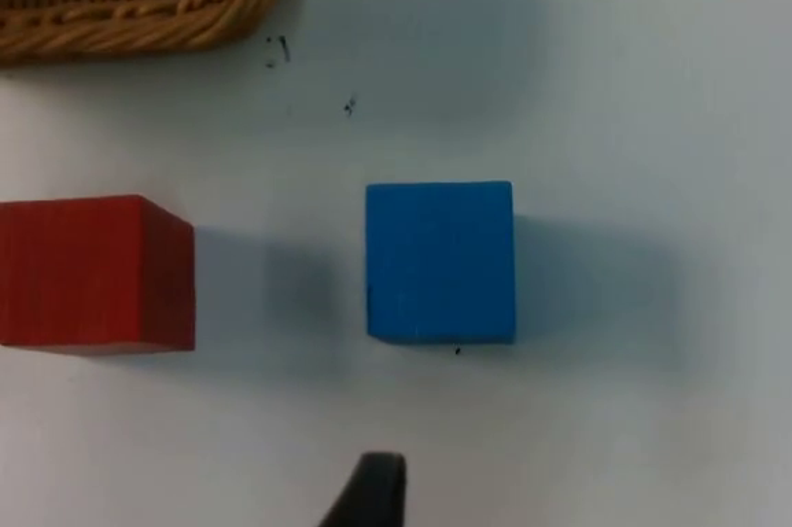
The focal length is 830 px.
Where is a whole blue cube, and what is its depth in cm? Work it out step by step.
Pixel: (441, 246)
Edge pixels: (367, 262), (514, 262)
Span in the image = 514 - 367 = 147 px
Real span ≈ 4.9 cm
Depth = focal length · real span / span in the image = 830 · 4.9 / 147 = 27.7 cm
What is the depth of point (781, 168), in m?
0.32
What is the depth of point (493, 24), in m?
0.34
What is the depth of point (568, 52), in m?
0.33
